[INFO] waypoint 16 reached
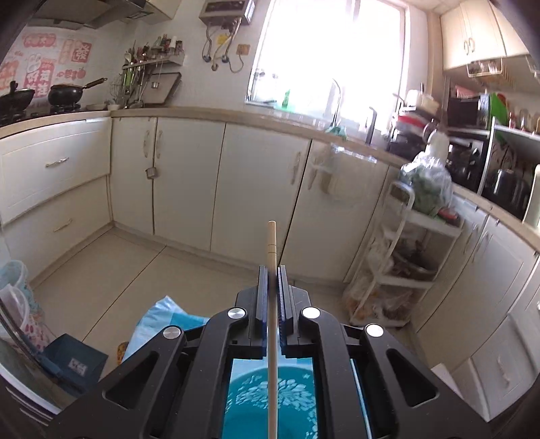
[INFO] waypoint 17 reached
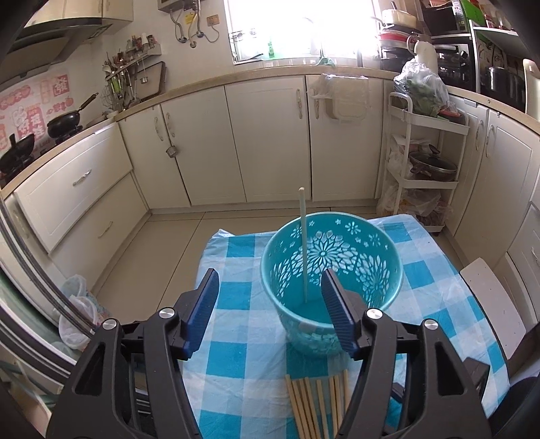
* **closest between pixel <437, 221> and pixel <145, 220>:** pixel <437, 221>
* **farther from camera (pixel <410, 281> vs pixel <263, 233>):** pixel <263, 233>
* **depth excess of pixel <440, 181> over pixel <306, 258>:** 42 cm
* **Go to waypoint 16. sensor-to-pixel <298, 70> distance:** 115 cm
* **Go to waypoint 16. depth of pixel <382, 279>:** 71 cm
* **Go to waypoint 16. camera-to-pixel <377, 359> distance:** 5 cm
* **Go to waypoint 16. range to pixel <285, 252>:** 100 cm
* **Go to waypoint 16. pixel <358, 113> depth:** 121 cm
